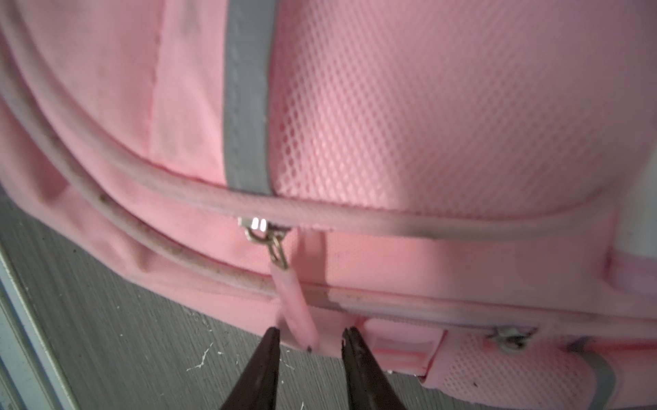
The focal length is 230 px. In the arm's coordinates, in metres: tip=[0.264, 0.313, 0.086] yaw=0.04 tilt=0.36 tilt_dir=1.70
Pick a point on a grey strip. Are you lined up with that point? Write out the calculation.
Grey strip: pixel (252, 14)
Spot straight below the gripper: (313, 337)
Gap right in the image: about -0.011 m
Gap up in the image: about 0.093 m
Image right, in the arm's axes = (cos(yaw), sin(yaw)) = (cos(0.04), sin(0.04)) = (0.999, 0.040)
Image up, in the arm's axes = (-sin(yaw), cos(yaw)) = (-0.040, 0.999)
Move = gap right * image right + gap up * image up = -0.011 * (0.999, 0.040) + 0.093 * (-0.040, 0.999) = (-0.015, 0.092) m
New position = tip + move = (0.264, 0.313) + (-0.015, 0.092) = (0.249, 0.405) m
Distance to move = sqrt((-0.015)^2 + 0.092^2) = 0.093 m
Lined up (within 0.02 m)? 0.093 >= 0.02, so no
